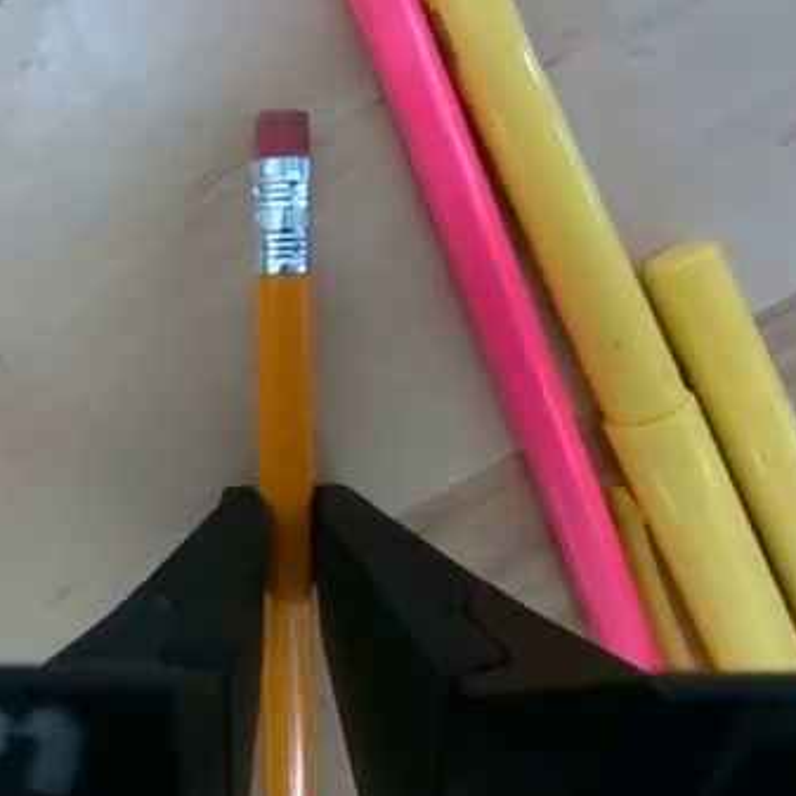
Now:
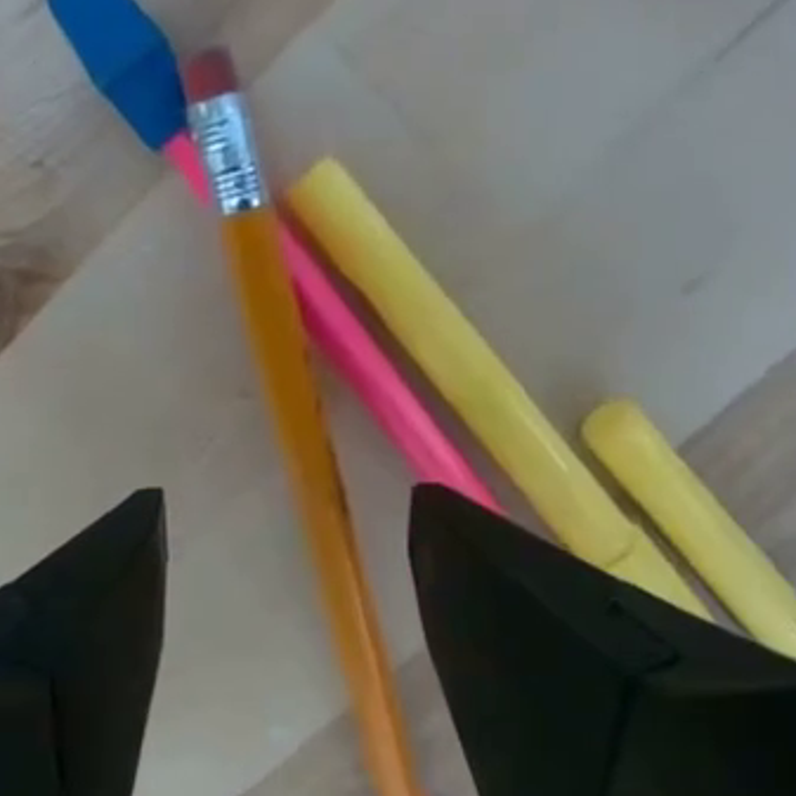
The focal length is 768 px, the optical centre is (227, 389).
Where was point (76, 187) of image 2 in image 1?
out of view
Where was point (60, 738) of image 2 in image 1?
on the gripper
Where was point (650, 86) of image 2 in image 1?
out of view
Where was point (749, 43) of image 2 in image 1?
out of view
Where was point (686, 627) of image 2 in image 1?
on the gripper
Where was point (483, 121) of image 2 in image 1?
out of view
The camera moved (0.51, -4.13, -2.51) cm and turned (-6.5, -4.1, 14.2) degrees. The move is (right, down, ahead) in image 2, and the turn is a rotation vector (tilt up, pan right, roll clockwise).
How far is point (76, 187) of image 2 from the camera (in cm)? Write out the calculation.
In image 1: out of view, so can't triangulate
Depth by eye ≈ 11.3 cm
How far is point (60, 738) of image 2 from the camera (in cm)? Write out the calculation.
In image 1: it moves with the camera, so can't triangulate
Depth by eye ≈ 5.8 cm
